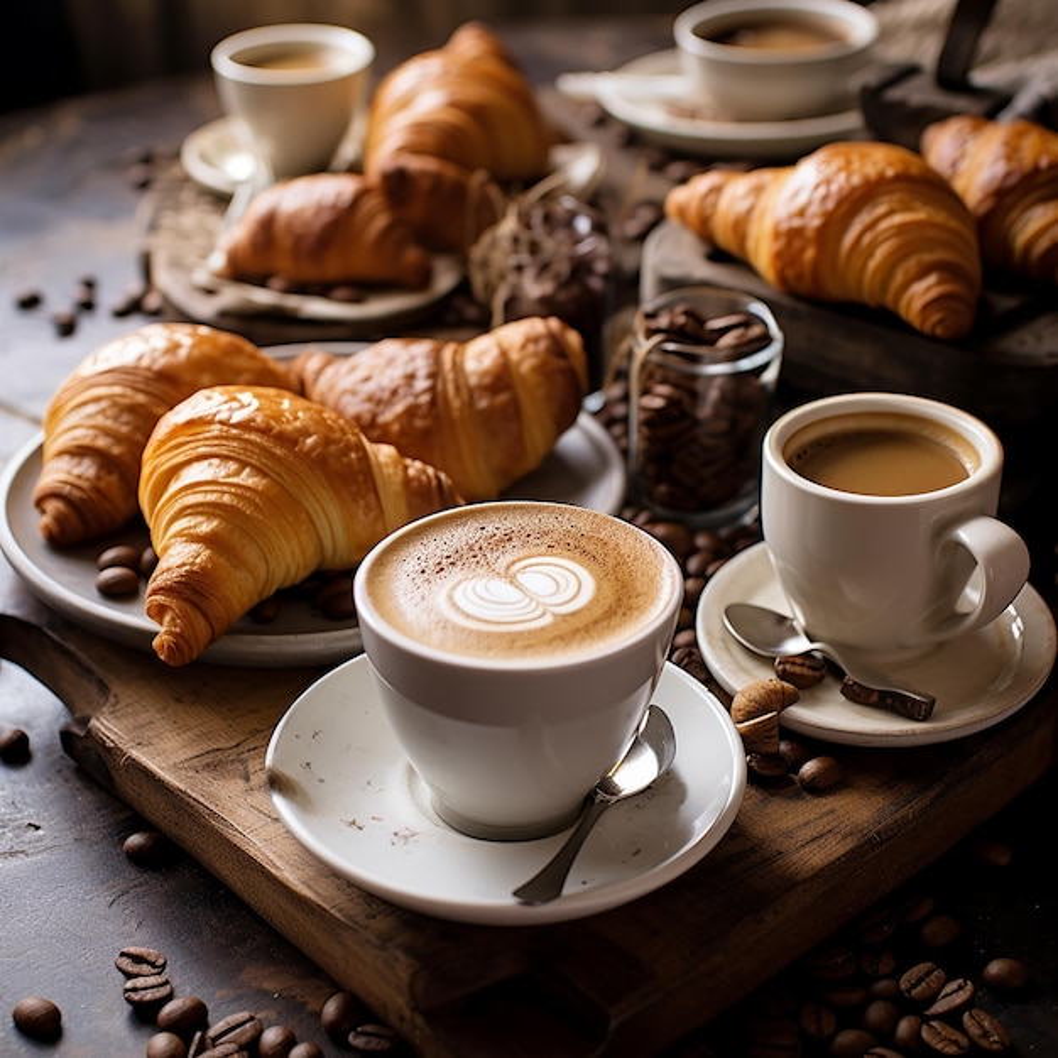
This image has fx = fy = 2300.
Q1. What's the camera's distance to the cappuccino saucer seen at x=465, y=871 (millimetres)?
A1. roughly 676 millimetres

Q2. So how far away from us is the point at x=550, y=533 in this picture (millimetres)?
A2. roughly 710 millimetres

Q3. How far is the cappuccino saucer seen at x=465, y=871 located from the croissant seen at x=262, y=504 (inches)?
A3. roughly 7.0 inches

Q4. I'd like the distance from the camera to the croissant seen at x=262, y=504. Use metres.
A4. roughly 0.795 metres

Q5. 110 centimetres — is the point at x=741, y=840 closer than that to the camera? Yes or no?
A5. yes

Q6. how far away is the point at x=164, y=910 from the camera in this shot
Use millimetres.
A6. roughly 734 millimetres

